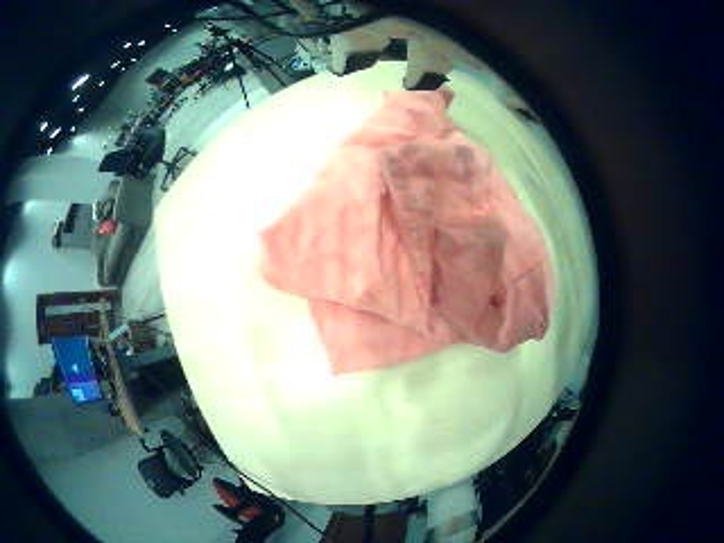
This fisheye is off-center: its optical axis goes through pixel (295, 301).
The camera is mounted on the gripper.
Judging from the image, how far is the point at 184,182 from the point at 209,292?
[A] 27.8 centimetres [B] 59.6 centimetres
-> A
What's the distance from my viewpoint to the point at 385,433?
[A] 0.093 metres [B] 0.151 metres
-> B
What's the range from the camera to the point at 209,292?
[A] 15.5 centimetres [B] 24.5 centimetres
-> B
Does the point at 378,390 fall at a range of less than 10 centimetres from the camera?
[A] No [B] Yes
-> A
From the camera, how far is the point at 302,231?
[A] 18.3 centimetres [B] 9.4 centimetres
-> B
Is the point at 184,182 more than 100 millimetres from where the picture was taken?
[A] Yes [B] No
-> A
